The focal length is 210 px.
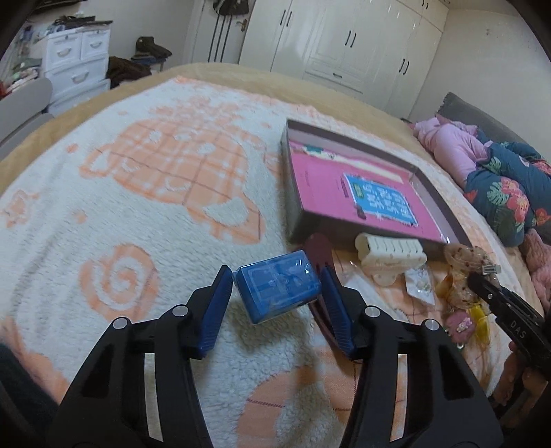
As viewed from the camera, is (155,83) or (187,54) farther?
(187,54)

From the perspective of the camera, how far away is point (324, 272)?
109mm

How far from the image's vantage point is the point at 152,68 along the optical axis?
1452 millimetres

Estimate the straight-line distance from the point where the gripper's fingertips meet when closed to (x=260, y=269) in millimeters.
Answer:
25

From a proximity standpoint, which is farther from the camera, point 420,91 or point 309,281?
point 420,91

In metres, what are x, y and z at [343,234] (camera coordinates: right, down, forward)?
(0.060, 0.013, 0.180)

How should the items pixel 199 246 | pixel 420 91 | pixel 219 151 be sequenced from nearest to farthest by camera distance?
pixel 199 246 → pixel 219 151 → pixel 420 91

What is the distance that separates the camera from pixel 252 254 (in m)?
0.164

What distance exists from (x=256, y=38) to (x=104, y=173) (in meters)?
2.619

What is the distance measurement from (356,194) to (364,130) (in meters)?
0.458

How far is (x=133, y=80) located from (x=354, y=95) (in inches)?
95.84

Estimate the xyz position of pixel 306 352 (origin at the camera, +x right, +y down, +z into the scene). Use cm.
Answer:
(2.0, 8.5, 11.7)

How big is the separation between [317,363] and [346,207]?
0.610 feet

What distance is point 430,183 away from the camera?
33.6 centimetres

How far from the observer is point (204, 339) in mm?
66

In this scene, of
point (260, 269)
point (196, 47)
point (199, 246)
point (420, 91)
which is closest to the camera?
point (260, 269)

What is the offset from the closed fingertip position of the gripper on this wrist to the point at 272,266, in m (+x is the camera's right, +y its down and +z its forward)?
(-0.001, -0.010, -0.020)

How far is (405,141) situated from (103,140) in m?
1.034

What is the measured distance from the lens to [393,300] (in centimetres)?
16.4

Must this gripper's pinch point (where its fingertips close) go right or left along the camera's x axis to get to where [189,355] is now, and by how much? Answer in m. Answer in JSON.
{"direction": "left", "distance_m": 0.030}

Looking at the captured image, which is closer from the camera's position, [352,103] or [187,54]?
[352,103]

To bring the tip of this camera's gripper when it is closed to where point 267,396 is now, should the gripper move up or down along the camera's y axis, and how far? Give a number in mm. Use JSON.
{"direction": "down", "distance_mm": 67}

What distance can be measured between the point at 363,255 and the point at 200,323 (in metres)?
0.142

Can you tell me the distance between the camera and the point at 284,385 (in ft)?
0.322

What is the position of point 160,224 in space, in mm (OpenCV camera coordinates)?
(-94, 4, 157)

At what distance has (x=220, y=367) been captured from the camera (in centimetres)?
9.8

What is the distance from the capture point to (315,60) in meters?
1.976
